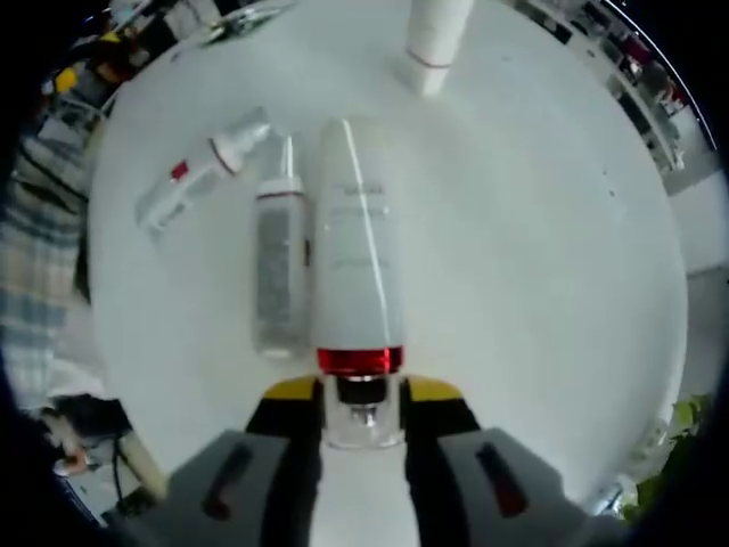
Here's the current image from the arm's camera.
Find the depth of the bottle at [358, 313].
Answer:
~9.3 centimetres
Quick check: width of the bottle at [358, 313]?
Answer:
~3.5 centimetres
